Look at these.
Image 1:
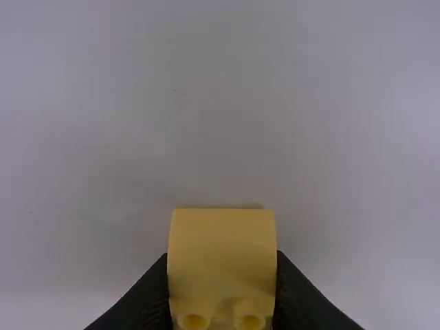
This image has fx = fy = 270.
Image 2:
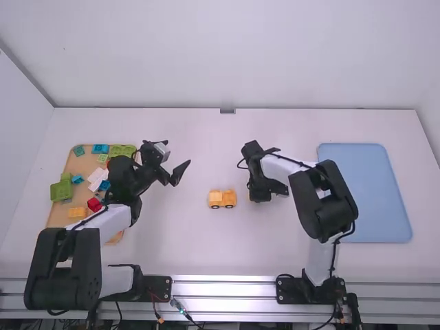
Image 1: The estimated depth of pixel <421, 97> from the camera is 76 millimeters.
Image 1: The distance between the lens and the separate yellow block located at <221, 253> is 81 millimeters.
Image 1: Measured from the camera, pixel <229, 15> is 67 millimeters away.
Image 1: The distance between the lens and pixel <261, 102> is 76 millimeters.
